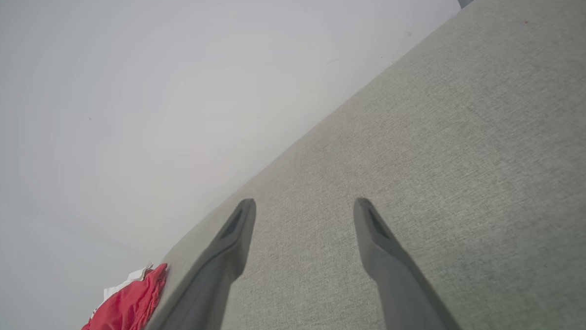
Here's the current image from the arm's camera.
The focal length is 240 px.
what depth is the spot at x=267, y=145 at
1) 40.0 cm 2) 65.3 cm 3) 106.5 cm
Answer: 2) 65.3 cm
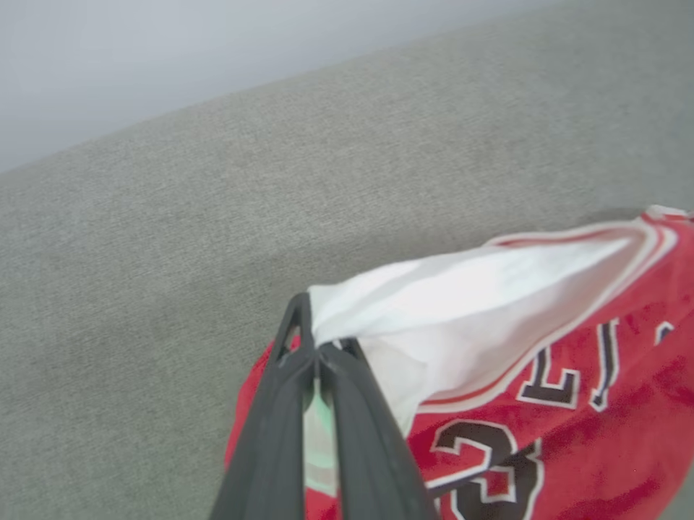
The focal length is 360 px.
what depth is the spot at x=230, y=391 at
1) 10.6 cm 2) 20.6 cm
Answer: 2) 20.6 cm
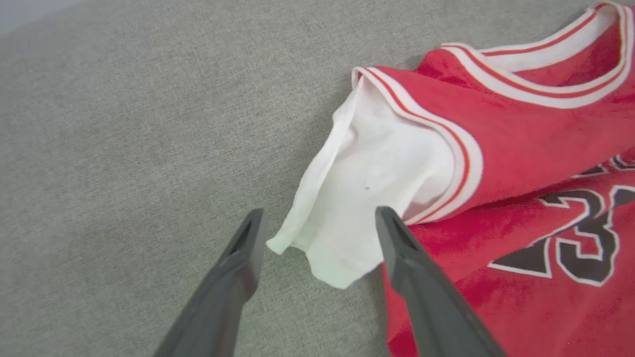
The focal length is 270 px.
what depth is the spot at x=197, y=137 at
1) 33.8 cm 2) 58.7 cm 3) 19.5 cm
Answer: 3) 19.5 cm
